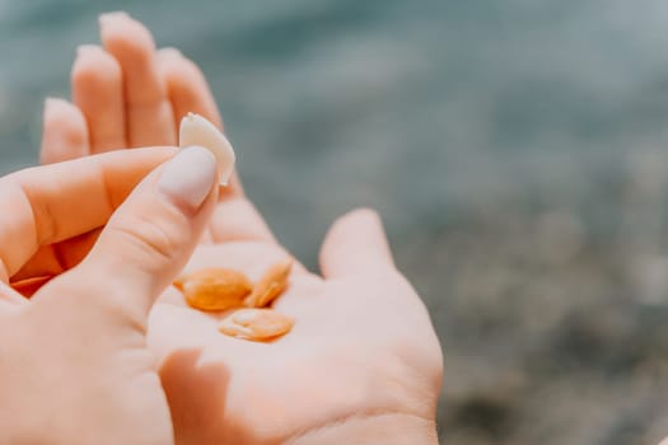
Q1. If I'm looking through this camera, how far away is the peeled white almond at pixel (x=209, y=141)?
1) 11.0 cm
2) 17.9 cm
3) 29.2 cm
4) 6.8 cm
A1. 3)

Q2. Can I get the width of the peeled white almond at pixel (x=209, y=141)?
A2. 1.0 cm

